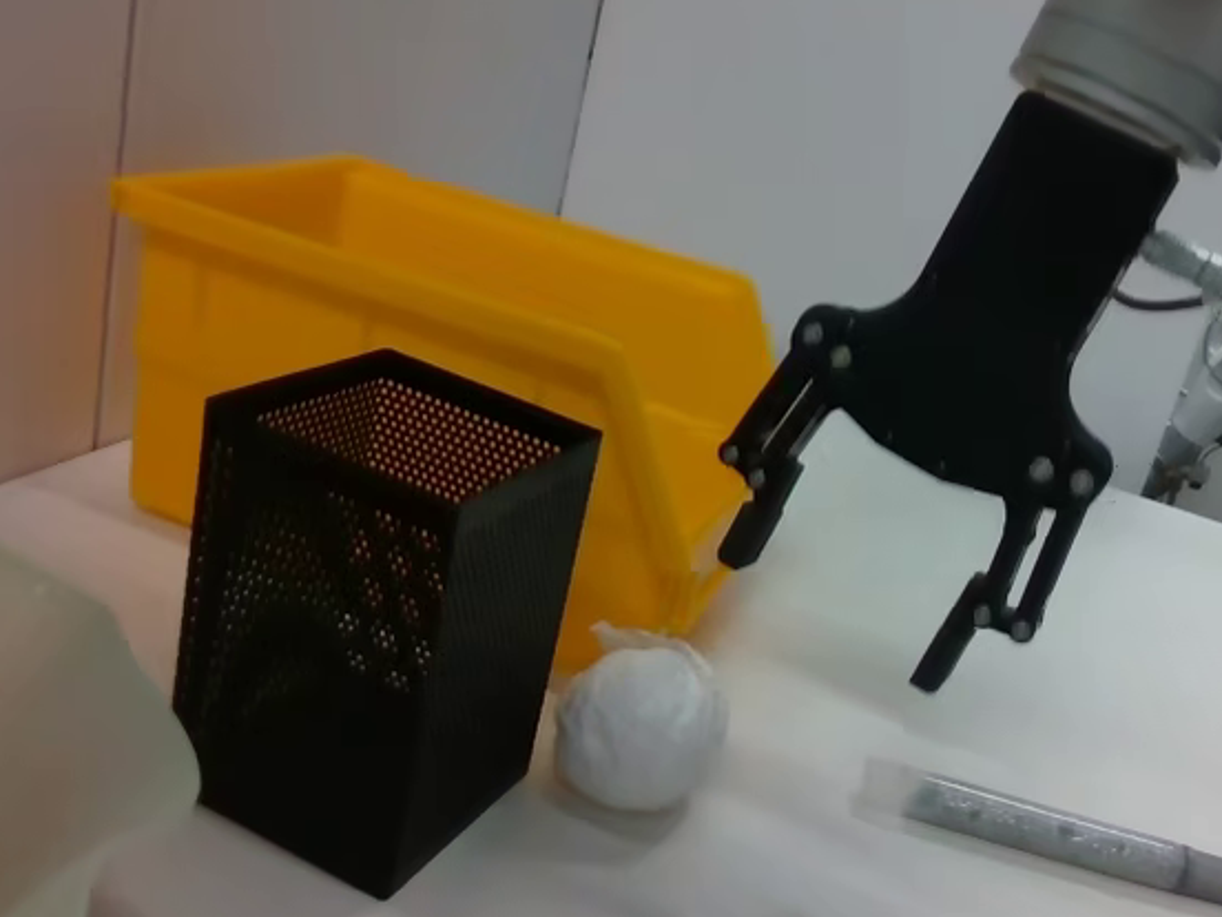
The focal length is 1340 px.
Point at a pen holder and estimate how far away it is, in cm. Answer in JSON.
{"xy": [370, 608], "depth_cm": 31.3}
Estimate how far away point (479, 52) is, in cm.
71.2
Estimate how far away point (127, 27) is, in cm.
47.2
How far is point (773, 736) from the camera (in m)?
0.447
